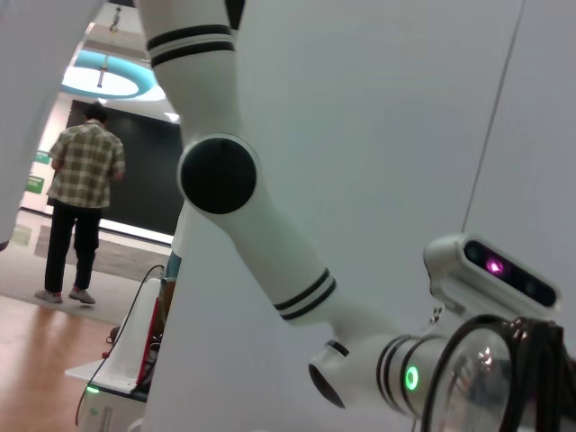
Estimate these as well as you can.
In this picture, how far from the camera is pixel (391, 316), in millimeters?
717 millimeters
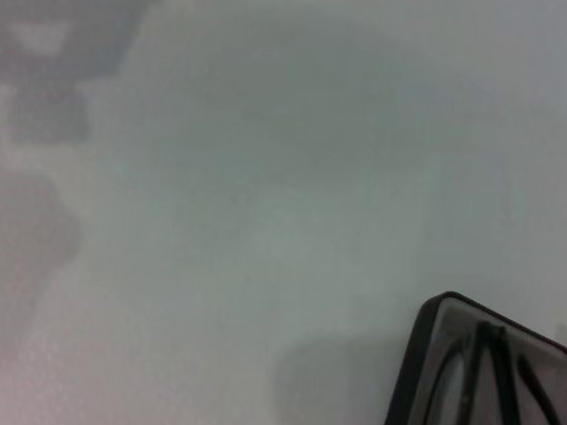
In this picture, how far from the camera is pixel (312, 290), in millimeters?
264 millimeters
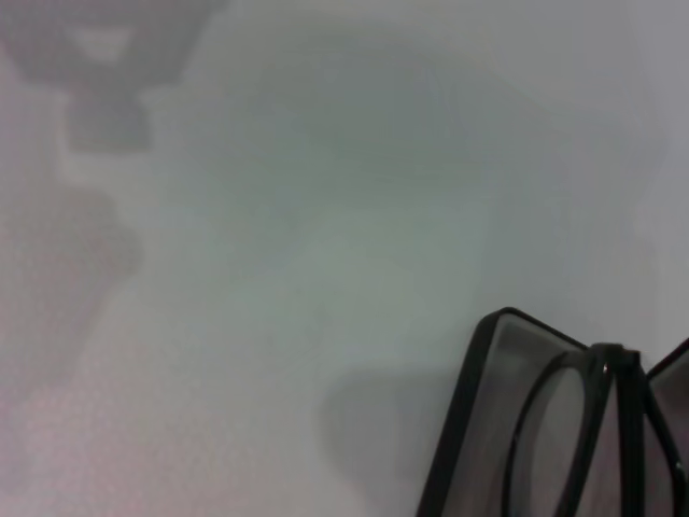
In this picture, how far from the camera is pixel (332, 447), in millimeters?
242 millimeters
